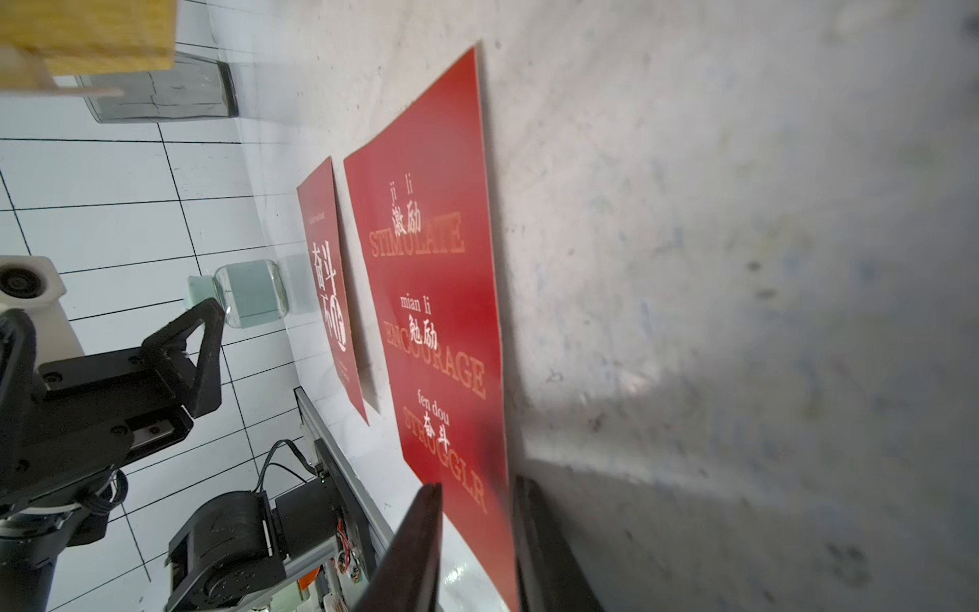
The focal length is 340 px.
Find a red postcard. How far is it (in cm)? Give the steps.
Position in the image: (317, 198)
Edges: (313, 171), (343, 384)
Span in the image = sqrt((343 - 313)**2 + (384 - 171)**2) = 215 px
Actual span ~ 13.5 cm
Depth = focal length * actual span / span in the image = 340 * 13.5 / 215 = 21.3 cm
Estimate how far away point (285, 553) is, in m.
0.340
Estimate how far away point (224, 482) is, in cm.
60.7
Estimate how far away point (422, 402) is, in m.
0.139
